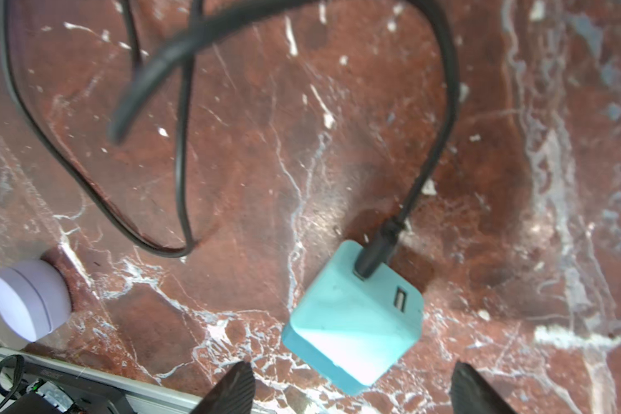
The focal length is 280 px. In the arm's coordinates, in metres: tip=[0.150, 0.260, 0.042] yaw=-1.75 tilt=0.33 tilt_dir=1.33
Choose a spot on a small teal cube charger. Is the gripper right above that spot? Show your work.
Small teal cube charger: pixel (352, 329)
Spot straight below the gripper: (356, 362)
Offset right in the image ≈ -0.002 m
Offset up in the image ≈ 0.012 m
Image right, in the arm's axes = (cos(yaw), sin(yaw)) = (cos(-1.75), sin(-1.75)) = (-0.178, -0.984)
Image up, in the arm's axes = (-sin(yaw), cos(yaw)) = (0.984, -0.178)
Move = offset right * image right + offset up * image up = -0.002 * (-0.178, -0.984) + 0.012 * (0.984, -0.178) = (0.012, 0.000) m
New position = tip + move = (0.150, 0.260) + (0.012, 0.000) = (0.162, 0.260) m
Distance to move = sqrt(0.012^2 + 0.000^2) = 0.012 m
Lined up (within 0.02 m)? 0.012 < 0.02, so yes
